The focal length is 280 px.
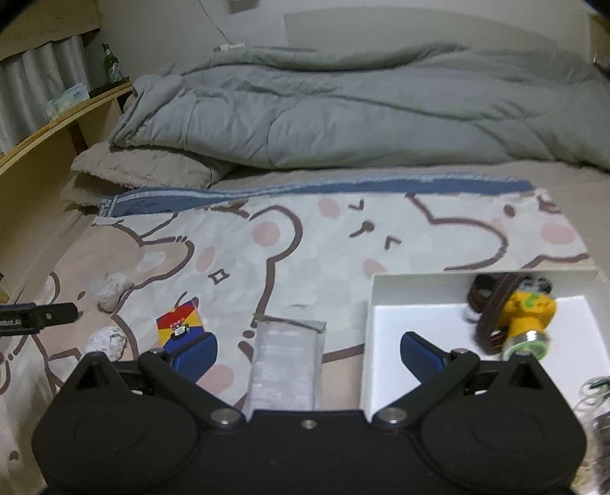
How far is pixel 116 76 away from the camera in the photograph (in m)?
0.798

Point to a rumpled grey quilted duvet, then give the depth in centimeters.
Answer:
(343, 110), 56.2 centimeters

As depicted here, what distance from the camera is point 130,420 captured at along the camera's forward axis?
4.6cm

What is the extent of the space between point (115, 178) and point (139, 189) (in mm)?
80

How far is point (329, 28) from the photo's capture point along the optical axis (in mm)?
770

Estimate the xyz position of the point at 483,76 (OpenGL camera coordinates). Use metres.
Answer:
(0.472, 0.515, -0.541)

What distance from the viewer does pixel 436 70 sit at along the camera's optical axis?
618 millimetres

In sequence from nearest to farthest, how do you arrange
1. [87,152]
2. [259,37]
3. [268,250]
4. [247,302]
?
[247,302]
[268,250]
[87,152]
[259,37]

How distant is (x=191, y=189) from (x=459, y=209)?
0.521 m

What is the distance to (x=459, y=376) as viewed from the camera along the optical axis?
0.070 metres

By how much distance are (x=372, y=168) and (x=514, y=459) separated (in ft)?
1.959

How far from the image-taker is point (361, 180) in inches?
19.89

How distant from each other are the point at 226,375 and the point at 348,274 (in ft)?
0.621

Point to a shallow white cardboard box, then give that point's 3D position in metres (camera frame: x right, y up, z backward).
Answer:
[385, 324], at (0.080, -0.065, -0.294)

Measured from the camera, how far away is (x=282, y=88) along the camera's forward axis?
24.60 inches

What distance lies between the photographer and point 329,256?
1.235 ft

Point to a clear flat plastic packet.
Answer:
(286, 362)

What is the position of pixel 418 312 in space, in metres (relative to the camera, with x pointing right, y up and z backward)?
(0.119, -0.053, -0.295)

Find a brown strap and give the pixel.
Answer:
[497,312]

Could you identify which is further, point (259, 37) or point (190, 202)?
point (259, 37)

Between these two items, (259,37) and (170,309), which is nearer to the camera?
(170,309)
